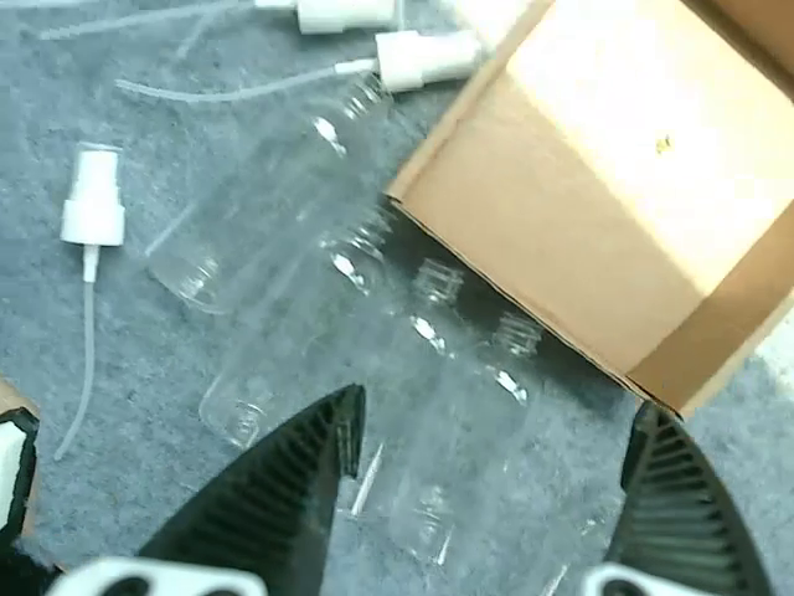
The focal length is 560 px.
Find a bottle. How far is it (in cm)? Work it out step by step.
Pixel: (293, 191)
Opposite edges: (170, 290), (372, 127)
Apparent size = √((372 - 170)² + (290 - 127)²) = 260 px
True size ≈ 11.3 cm
Depth = focal length × true size / apparent size = 560 × 11.3 / 260 = 24.3 cm
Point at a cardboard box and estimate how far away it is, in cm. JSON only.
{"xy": [608, 173], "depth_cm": 24.3}
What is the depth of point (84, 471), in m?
0.258
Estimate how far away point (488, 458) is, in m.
0.263
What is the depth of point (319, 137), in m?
0.238
